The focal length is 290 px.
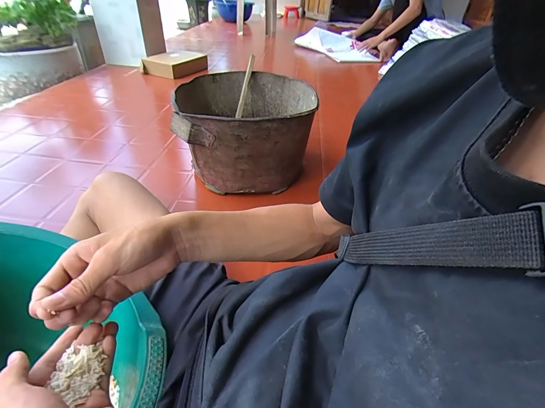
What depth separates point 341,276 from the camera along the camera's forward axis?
275mm

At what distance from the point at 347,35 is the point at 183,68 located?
57.25 inches

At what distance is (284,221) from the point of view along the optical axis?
1.309 feet

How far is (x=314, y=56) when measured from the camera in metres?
2.120

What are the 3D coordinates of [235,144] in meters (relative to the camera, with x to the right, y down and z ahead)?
(-0.080, -0.129, 0.637)

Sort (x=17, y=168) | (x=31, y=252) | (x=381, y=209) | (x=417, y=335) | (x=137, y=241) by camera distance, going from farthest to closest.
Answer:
(x=17, y=168) > (x=31, y=252) > (x=137, y=241) > (x=381, y=209) > (x=417, y=335)

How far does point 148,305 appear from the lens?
34.6 centimetres

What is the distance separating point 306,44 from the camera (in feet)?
7.650

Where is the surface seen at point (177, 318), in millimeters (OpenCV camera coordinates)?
(-110, 133, 342)

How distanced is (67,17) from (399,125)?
1656 millimetres

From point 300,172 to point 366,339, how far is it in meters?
0.648

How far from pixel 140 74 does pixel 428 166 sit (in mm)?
1689

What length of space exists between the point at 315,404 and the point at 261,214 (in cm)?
22.5

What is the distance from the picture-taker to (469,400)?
4.82 inches

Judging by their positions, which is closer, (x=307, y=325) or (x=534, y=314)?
(x=534, y=314)

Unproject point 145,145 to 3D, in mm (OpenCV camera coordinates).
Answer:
(-420, -192, 968)

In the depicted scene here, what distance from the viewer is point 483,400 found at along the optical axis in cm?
11.7

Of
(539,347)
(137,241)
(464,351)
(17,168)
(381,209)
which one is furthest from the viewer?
(17,168)

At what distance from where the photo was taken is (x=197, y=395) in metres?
0.242

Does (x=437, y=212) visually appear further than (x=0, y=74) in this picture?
No

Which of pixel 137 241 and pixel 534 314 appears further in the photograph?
pixel 137 241

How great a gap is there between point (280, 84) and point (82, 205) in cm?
61.1

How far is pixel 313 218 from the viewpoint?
0.416m
